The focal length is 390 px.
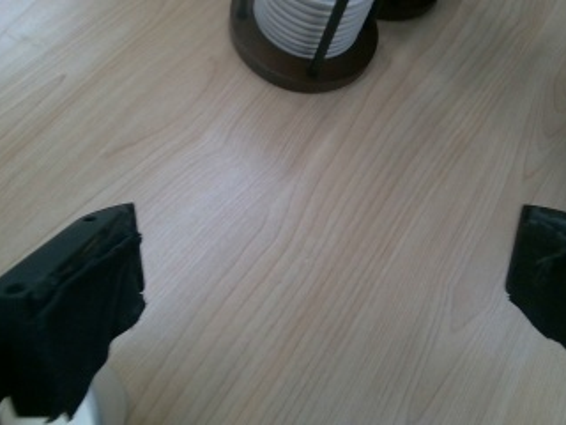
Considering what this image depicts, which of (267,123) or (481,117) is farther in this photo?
(481,117)

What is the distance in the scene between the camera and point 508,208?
0.260 metres

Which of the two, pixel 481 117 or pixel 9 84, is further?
pixel 481 117

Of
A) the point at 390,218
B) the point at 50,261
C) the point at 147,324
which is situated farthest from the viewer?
the point at 390,218

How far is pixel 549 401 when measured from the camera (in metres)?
0.219

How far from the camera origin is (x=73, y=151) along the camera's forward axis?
222 mm

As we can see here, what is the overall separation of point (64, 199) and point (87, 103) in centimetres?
6.3

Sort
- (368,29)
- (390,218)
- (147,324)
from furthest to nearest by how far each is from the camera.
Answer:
(368,29) → (390,218) → (147,324)

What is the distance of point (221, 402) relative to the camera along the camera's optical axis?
0.627 ft

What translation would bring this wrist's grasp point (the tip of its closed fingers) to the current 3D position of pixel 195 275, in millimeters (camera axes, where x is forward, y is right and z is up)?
(96, -58, -27)

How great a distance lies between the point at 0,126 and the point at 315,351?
0.718 ft

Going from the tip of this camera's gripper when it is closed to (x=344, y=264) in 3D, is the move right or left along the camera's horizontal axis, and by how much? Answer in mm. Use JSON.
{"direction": "right", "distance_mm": 26}

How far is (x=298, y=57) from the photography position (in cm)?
25.6

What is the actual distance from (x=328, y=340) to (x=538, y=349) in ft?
0.432

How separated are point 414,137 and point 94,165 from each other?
0.207 meters

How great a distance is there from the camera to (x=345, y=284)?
0.730 ft

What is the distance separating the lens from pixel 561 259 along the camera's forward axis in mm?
72

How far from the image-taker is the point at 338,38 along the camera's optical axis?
0.245 meters

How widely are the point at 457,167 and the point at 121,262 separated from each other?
0.804 ft

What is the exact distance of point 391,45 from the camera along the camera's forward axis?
29.2cm

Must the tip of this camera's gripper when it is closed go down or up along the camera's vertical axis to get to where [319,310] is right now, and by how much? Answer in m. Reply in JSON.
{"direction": "down", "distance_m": 0.047}

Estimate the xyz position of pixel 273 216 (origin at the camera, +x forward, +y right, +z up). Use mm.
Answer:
(229, -6, -3)

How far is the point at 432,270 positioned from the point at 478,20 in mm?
225

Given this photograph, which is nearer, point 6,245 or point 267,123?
point 6,245

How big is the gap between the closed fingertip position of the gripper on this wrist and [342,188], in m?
0.135

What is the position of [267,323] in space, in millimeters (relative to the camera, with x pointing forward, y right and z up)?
(208, -8, -60)

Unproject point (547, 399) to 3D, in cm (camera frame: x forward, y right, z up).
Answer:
(22.0, 15.3, -10.8)
